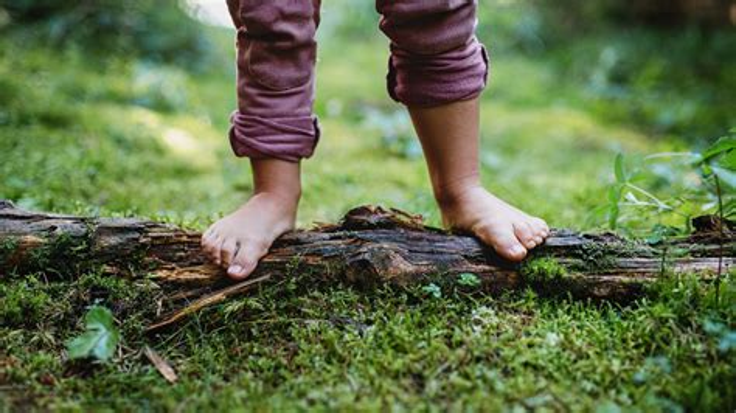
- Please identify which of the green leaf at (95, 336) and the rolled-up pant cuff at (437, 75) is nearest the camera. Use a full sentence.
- Of the green leaf at (95, 336) and the rolled-up pant cuff at (437, 75), the camera is closer to the green leaf.
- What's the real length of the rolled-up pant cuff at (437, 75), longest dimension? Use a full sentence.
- Tip to tip, the rolled-up pant cuff at (437, 75) measures about 107 millimetres.
